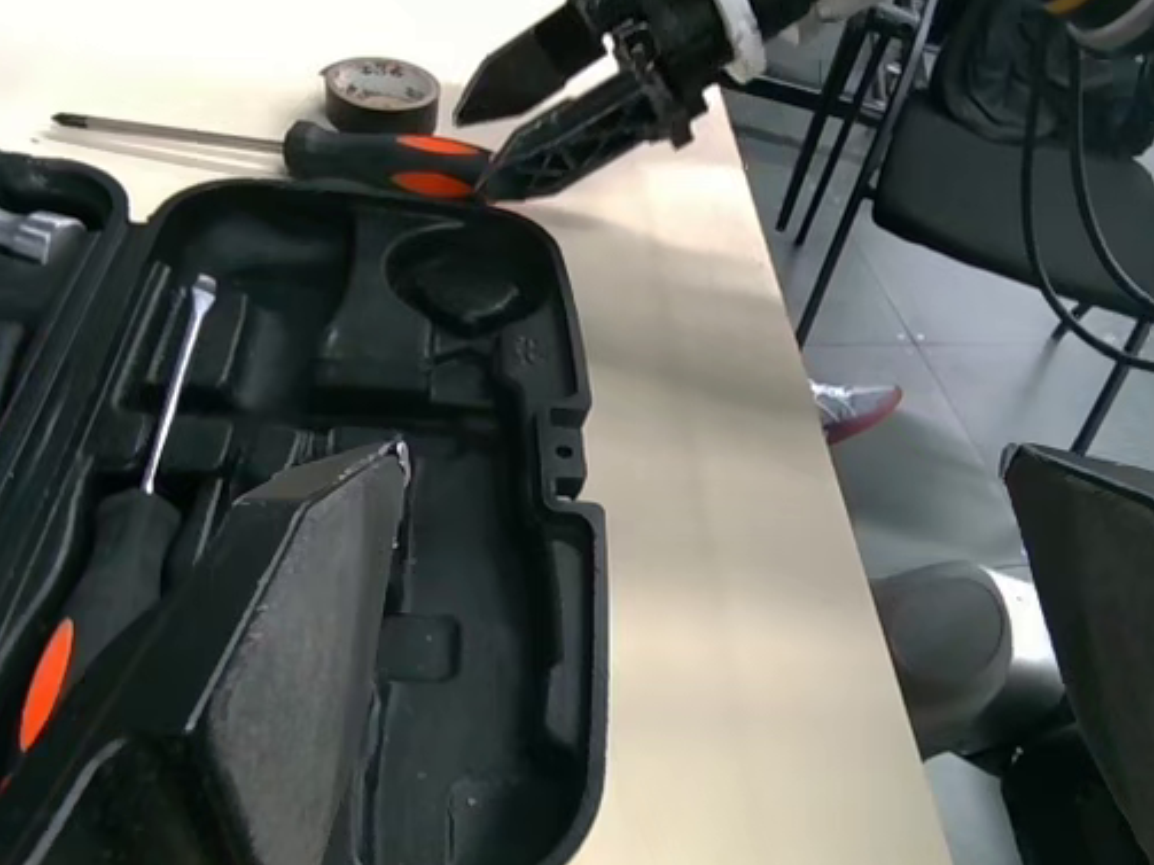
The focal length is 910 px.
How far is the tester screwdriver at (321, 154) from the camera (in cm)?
33.5
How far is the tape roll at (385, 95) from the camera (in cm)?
38.0
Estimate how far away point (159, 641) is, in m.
0.06
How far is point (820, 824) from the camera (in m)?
0.22
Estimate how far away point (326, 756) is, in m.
0.08
